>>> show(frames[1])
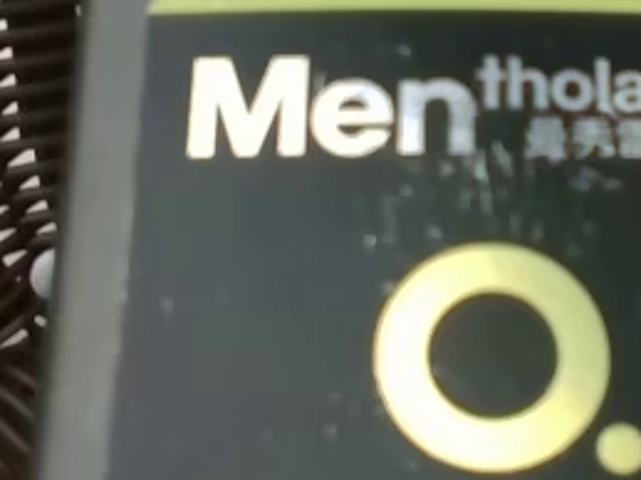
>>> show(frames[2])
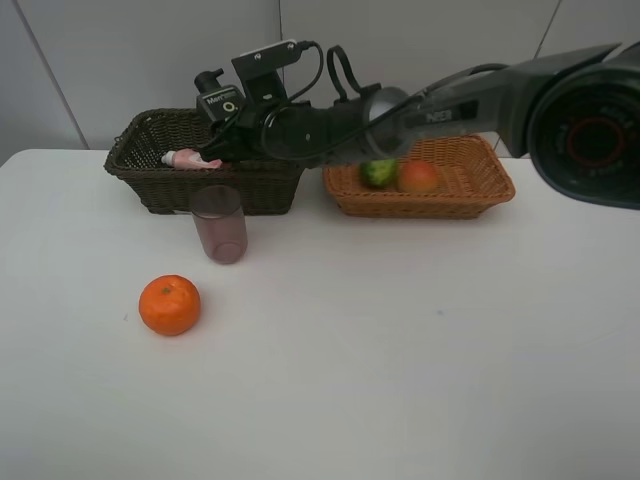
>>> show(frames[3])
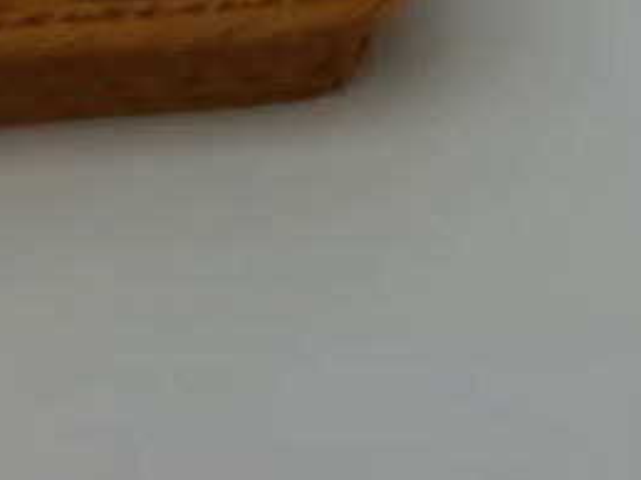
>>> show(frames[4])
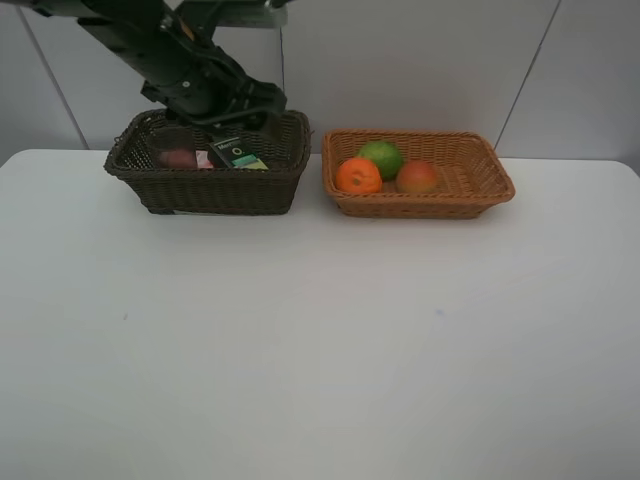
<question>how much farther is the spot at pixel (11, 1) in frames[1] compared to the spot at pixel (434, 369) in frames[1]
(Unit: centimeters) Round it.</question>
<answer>From the viewpoint, the spot at pixel (11, 1) in frames[1] is farther than the spot at pixel (434, 369) in frames[1] by approximately 22 cm.</answer>
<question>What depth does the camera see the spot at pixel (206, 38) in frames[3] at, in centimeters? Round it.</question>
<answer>The estimated depth of the spot at pixel (206, 38) in frames[3] from the camera is 46 cm.</answer>
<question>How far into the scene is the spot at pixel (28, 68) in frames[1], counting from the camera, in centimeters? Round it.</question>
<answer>The camera's distance to the spot at pixel (28, 68) in frames[1] comes out to 33 cm.</answer>
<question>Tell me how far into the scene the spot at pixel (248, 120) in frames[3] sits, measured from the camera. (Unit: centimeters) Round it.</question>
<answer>The camera's distance to the spot at pixel (248, 120) in frames[3] comes out to 52 cm.</answer>
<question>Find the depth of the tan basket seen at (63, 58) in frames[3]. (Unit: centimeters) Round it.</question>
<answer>Seen from the camera, the tan basket seen at (63, 58) in frames[3] lies at a depth of 47 cm.</answer>
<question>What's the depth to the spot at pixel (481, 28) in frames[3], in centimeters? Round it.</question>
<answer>The z-distance from the camera to the spot at pixel (481, 28) in frames[3] is 54 cm.</answer>
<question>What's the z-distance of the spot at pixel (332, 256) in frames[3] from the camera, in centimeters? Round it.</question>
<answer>The camera is separated from the spot at pixel (332, 256) in frames[3] by 47 cm.</answer>
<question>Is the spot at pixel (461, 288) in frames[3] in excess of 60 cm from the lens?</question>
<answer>No</answer>
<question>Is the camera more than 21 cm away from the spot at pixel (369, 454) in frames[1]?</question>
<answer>No</answer>
